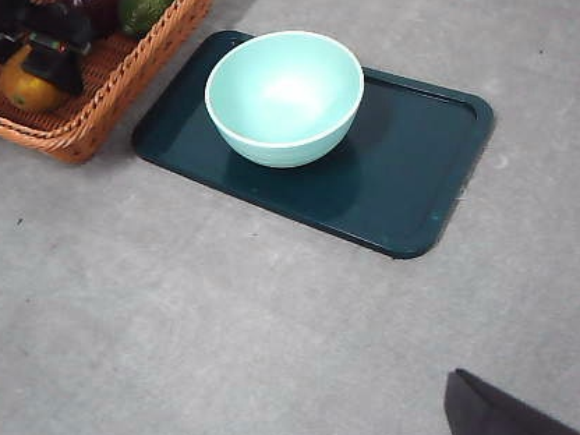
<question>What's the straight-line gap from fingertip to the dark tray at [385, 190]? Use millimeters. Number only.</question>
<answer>383</answer>
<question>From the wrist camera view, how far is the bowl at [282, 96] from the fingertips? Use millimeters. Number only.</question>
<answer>428</answer>
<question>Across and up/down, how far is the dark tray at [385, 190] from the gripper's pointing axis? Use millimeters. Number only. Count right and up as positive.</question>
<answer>[129, -65]</answer>
